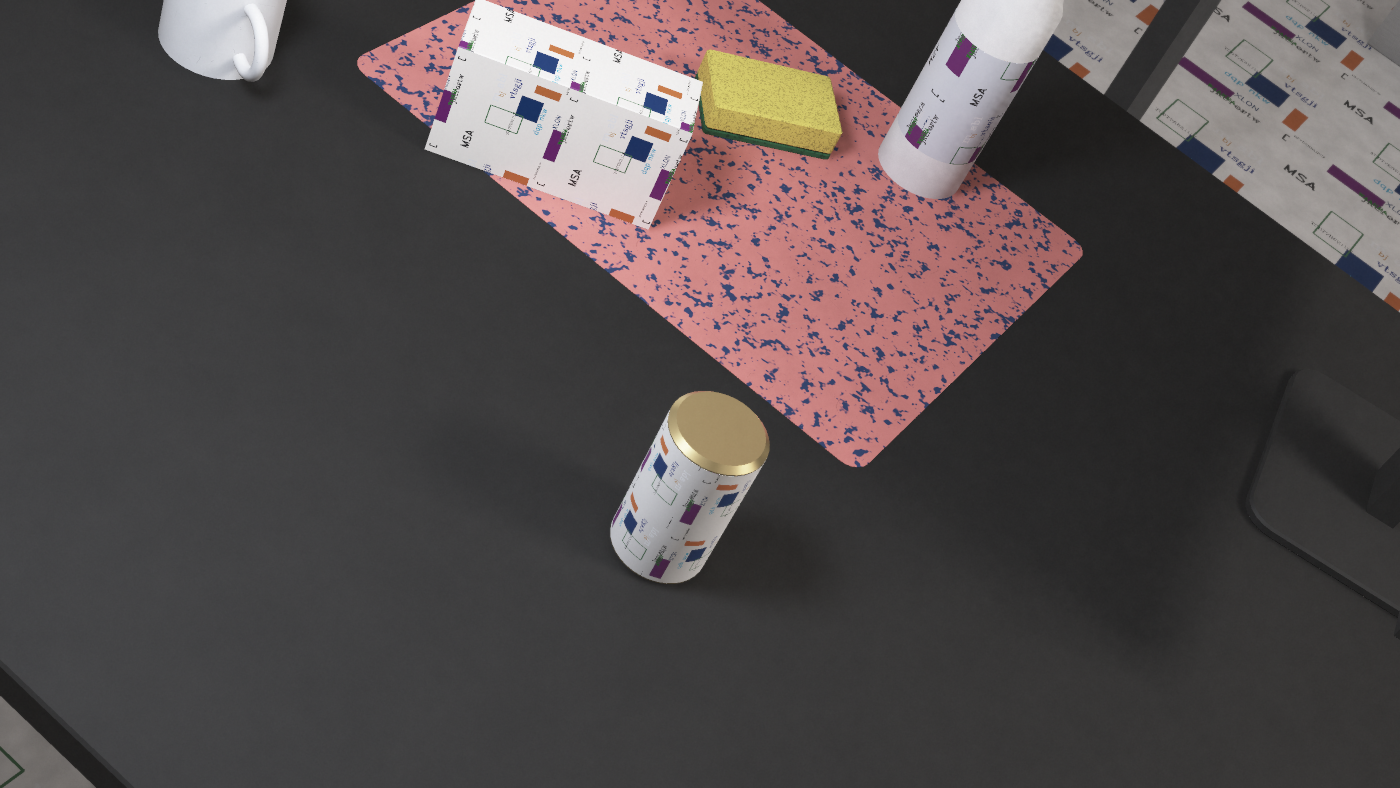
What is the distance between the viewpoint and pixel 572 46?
1.38 metres

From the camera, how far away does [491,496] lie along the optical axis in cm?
120.5

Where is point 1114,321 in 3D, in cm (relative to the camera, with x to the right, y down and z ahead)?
(34.3, -6.0, 155.8)

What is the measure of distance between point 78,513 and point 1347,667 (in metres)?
0.89

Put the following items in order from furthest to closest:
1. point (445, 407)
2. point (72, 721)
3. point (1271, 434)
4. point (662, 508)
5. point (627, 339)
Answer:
point (1271, 434)
point (627, 339)
point (445, 407)
point (662, 508)
point (72, 721)

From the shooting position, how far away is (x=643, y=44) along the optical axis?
1582mm

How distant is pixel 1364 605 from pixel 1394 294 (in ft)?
7.38

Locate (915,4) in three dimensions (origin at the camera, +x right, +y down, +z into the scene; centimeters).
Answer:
(20.3, -36.7, 177.5)

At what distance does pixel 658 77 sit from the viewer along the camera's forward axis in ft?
4.55

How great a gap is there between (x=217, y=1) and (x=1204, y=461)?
821 millimetres

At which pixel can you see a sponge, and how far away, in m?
[768, 105], 1.531 m

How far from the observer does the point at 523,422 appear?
125.6 cm

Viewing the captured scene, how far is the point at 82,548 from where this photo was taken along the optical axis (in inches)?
42.33

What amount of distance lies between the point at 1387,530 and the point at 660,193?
0.63 metres

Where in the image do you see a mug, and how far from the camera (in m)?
[222, 36], 1.344 m

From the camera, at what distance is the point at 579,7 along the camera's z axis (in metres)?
1.58

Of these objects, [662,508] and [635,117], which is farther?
[635,117]

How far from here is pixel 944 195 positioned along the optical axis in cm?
158.4

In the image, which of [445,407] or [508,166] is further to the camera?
[508,166]
